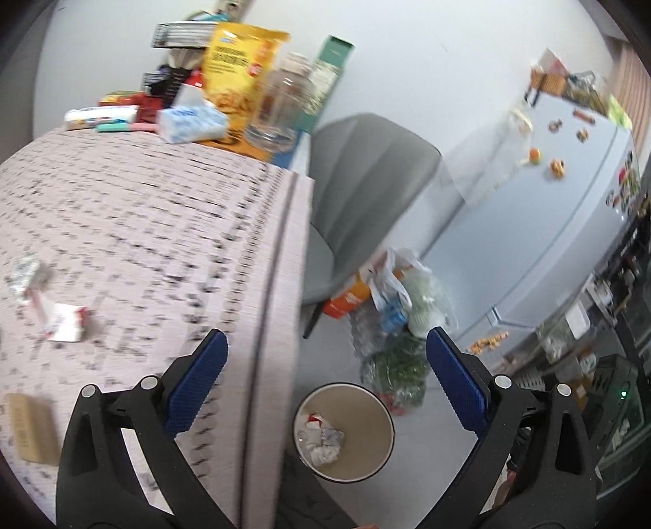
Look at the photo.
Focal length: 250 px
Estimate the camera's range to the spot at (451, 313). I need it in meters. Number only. 0.864
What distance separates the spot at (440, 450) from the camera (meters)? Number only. 0.845
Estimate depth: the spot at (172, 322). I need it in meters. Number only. 0.170
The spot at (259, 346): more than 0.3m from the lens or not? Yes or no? No.
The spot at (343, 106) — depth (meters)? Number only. 0.776
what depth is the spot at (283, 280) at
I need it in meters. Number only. 0.257
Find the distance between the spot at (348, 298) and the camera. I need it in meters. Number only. 1.120
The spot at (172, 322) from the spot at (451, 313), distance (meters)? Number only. 0.937
